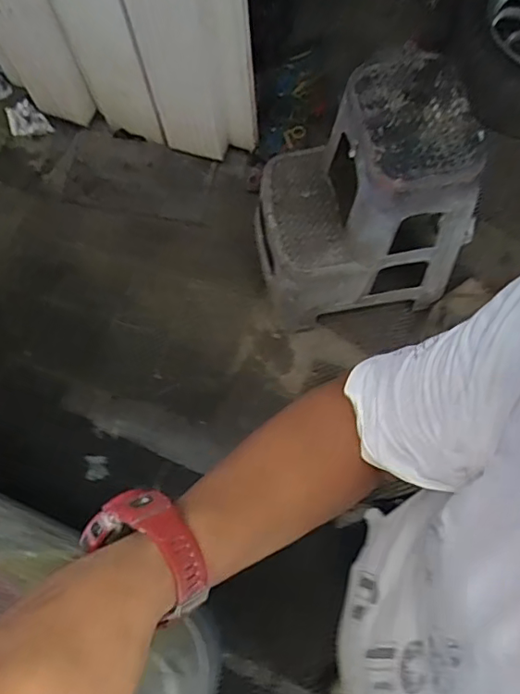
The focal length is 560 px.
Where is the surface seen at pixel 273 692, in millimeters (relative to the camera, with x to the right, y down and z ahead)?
(33, 847, 1361)

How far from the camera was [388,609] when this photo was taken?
438 mm

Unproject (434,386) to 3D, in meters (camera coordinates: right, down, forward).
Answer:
(0.106, 0.024, 0.337)

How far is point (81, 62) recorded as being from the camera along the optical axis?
61.31 inches

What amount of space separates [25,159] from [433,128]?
4.357ft

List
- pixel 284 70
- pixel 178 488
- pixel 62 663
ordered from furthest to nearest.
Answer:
pixel 284 70 → pixel 178 488 → pixel 62 663

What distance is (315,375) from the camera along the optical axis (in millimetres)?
1594

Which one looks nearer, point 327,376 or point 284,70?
point 327,376

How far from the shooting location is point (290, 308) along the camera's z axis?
5.183 ft

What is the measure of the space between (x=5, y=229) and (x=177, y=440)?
2.882 feet

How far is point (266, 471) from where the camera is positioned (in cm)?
36.9

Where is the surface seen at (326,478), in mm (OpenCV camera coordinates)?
(46, 92, 388)

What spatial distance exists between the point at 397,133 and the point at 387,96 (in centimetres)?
8.1

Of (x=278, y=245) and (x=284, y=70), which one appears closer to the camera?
(x=278, y=245)

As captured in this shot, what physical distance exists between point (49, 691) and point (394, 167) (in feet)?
3.458

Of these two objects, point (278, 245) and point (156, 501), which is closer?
point (156, 501)

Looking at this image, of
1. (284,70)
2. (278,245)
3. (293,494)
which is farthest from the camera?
(284,70)

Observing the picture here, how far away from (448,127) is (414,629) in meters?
1.013

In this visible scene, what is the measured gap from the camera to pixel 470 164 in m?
1.092

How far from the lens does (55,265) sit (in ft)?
5.760

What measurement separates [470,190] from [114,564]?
1098 millimetres

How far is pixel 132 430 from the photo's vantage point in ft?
5.246

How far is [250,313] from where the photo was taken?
1.681 m
